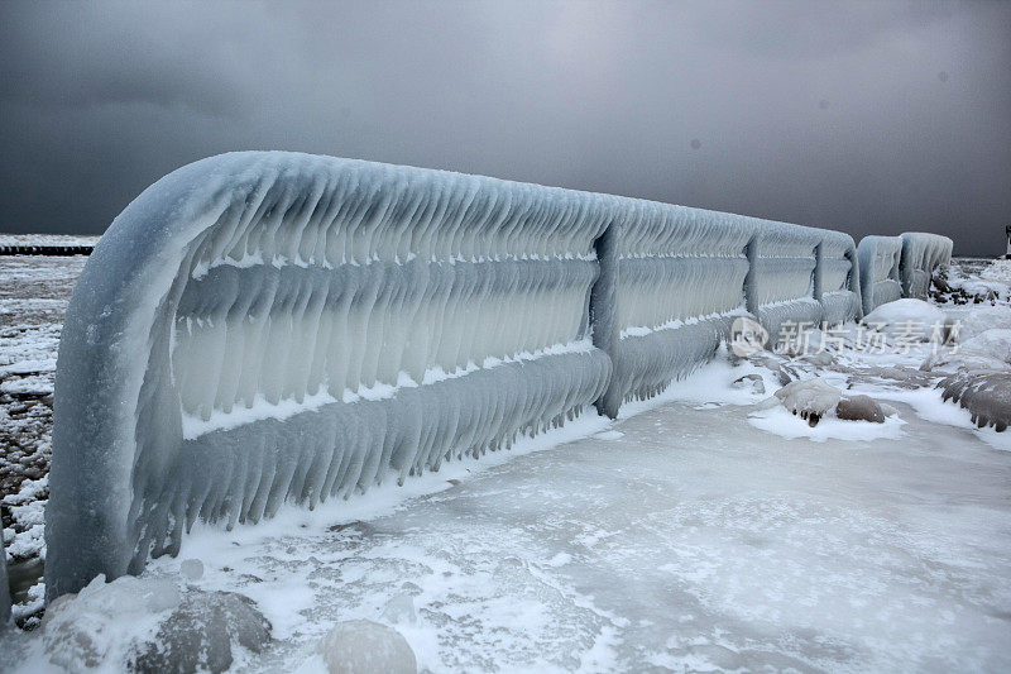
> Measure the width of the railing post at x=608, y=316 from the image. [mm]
Around 127 mm.
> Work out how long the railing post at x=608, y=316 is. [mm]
Around 963 mm.
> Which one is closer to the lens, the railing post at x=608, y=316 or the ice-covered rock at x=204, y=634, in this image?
The ice-covered rock.
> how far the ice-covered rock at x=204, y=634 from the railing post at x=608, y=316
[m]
Around 2.897 m.
